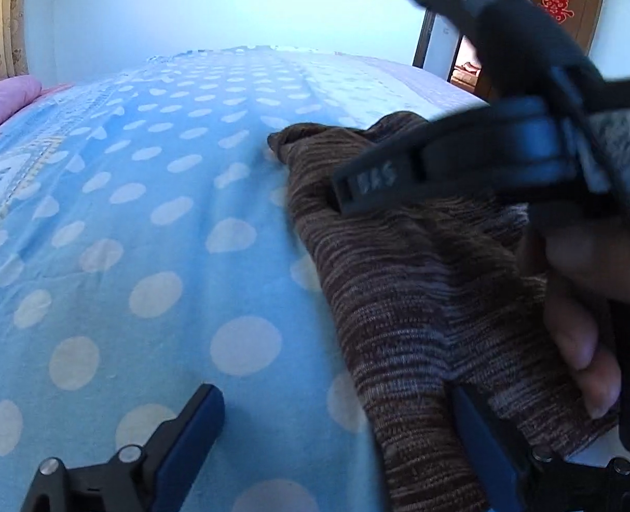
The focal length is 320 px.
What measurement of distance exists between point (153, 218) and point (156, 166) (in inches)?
3.18

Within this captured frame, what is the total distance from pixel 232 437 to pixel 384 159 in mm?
105

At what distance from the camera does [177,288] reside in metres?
0.15

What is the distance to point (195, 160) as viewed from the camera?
0.25m

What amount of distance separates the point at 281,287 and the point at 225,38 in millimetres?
2063

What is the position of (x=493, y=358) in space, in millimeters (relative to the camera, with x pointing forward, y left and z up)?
(108, -72, -39)

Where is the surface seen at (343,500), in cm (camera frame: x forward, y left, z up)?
(8.5, -0.9, -8.3)

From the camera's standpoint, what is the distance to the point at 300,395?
0.380 feet

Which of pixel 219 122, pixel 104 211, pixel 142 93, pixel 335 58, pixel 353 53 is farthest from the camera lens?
pixel 353 53

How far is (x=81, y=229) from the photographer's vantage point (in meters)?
0.18

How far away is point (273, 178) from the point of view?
233 millimetres

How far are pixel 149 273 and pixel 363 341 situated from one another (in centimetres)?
11.9

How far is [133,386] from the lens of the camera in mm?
109

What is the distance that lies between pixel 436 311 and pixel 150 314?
13.1cm

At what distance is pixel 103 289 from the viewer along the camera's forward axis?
146 mm

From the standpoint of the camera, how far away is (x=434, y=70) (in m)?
3.37

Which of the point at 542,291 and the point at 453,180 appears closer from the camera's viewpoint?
the point at 453,180

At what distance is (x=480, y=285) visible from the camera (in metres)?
0.13

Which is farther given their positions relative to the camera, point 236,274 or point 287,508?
point 236,274

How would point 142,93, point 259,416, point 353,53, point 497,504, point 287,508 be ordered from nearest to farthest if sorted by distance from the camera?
point 497,504 < point 287,508 < point 259,416 < point 142,93 < point 353,53

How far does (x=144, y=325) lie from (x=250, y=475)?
85 millimetres

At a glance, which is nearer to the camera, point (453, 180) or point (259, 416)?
point (453, 180)

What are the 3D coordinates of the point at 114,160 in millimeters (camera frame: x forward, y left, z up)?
(258, 195, 101)
